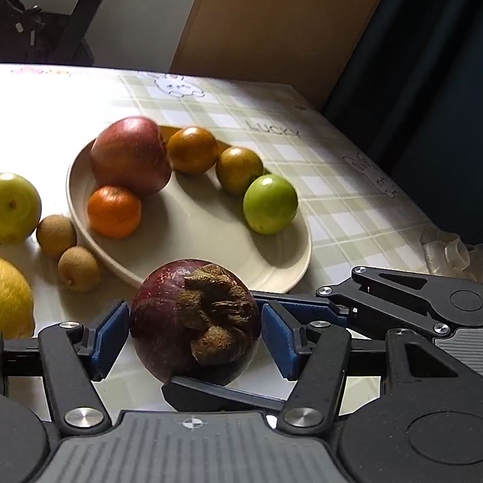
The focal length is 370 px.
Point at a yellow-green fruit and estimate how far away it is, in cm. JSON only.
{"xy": [6, 208], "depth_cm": 20.1}
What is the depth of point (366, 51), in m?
0.603
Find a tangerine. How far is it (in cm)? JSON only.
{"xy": [114, 211], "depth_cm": 24.1}
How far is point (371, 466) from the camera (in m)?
0.044
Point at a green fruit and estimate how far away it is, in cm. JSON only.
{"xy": [269, 204], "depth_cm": 29.3}
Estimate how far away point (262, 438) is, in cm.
5.5
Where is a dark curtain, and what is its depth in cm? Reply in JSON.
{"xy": [474, 34], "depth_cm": 39.8}
